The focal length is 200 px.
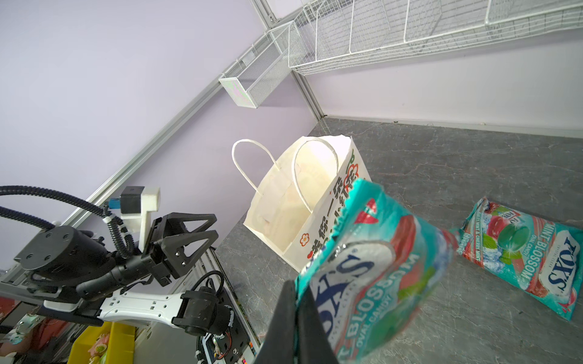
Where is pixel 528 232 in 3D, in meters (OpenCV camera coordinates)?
(0.378, 0.088, 0.329)

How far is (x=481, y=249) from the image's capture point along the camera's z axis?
34.8 cm

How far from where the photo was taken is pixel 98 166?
22.56 inches

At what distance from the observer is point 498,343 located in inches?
11.87

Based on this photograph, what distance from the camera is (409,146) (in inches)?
23.50

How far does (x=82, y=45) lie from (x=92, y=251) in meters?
0.518

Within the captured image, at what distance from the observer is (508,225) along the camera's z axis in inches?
13.65

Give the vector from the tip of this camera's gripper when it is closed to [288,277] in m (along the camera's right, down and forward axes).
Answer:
(-0.016, 0.207, 0.455)

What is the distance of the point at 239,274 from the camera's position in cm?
64.5

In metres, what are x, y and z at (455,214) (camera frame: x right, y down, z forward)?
(0.339, 0.078, 0.431)

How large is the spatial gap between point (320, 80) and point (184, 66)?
493 millimetres

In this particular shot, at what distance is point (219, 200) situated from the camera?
80.0 cm

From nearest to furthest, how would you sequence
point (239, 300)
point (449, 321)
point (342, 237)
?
point (342, 237) → point (449, 321) → point (239, 300)

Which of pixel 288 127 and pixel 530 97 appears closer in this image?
pixel 530 97

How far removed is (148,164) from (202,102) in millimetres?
253

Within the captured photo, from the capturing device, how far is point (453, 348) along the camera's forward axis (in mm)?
322

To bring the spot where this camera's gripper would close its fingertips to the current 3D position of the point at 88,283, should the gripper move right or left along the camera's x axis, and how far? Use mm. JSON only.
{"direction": "left", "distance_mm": 304}

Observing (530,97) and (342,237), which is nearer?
(342,237)

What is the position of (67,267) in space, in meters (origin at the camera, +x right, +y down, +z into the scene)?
(-0.297, 0.113, 0.267)

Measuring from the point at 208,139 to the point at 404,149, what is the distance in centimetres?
64.5

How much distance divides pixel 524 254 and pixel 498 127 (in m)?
0.313

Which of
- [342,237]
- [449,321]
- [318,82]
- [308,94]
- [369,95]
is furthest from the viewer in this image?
[308,94]

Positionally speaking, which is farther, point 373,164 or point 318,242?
point 373,164

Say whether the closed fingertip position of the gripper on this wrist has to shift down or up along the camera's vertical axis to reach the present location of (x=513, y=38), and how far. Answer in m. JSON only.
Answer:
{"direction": "up", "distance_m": 0.234}

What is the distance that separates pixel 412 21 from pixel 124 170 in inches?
32.97

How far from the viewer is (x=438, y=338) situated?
33.6 centimetres

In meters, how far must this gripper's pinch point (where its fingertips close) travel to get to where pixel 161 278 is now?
0.320
